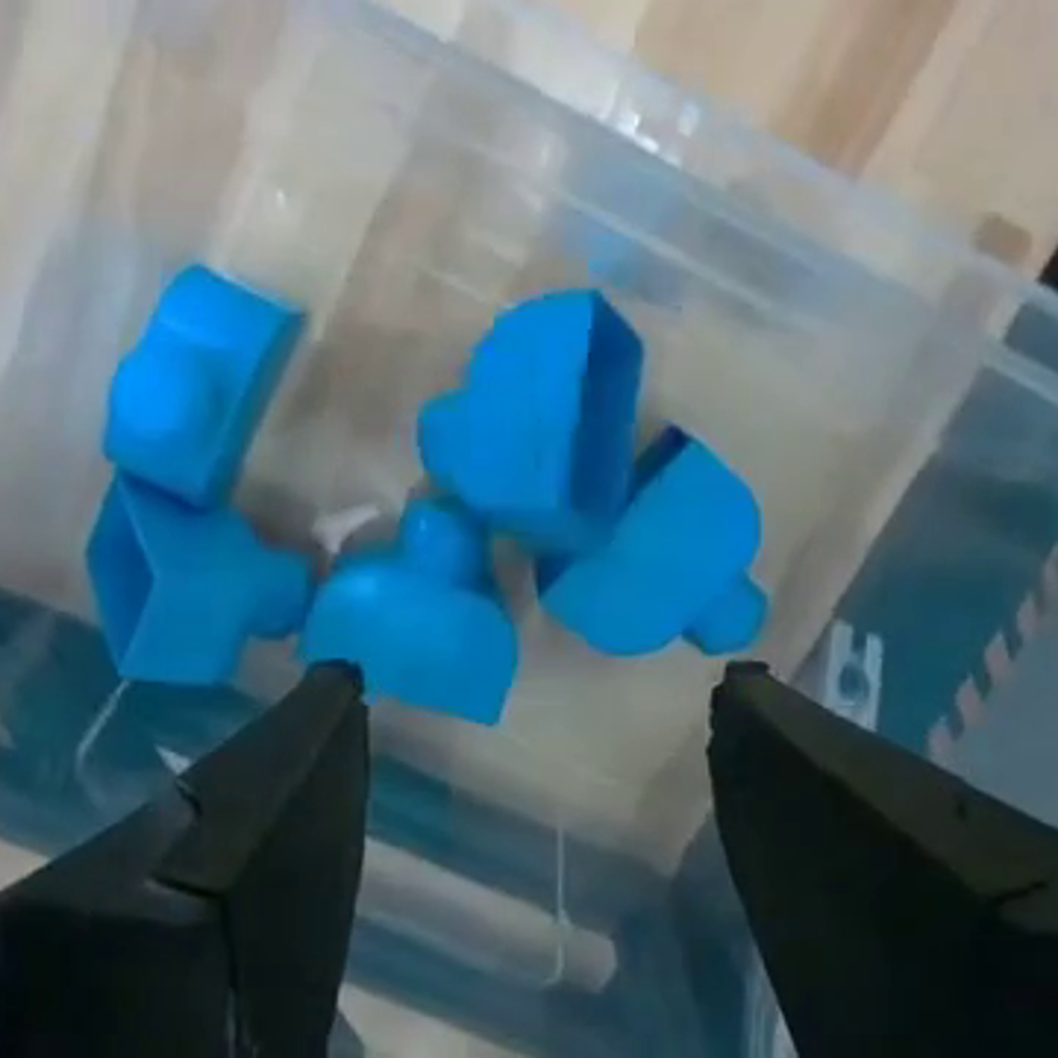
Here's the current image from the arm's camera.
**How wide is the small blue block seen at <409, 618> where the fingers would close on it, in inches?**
2.1 inches wide.

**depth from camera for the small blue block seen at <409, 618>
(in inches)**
The camera is 10.8 inches from the small blue block seen at <409, 618>.

